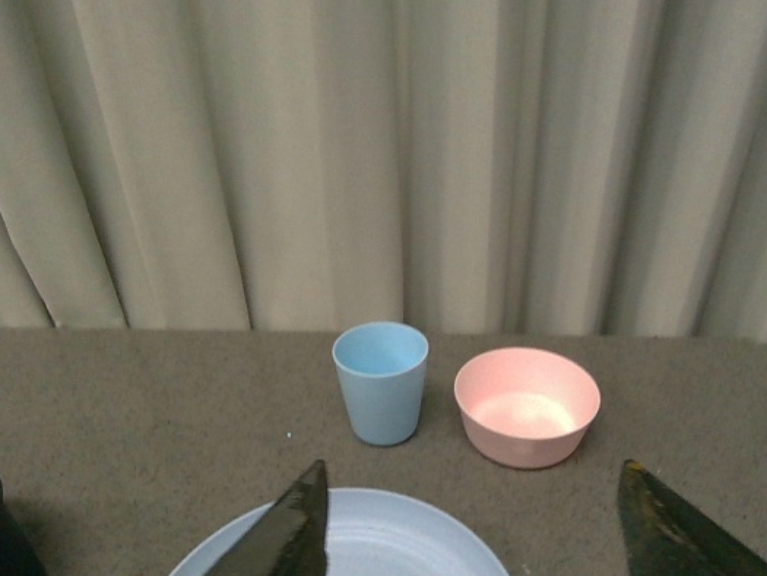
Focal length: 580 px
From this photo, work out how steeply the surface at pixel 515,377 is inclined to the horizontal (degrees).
68
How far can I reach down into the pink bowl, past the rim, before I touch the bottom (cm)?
4.5
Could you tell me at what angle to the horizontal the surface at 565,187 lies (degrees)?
89
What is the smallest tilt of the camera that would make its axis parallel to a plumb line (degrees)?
63
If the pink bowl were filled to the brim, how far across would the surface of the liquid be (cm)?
11.4
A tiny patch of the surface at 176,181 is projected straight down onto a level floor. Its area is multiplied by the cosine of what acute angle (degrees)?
88
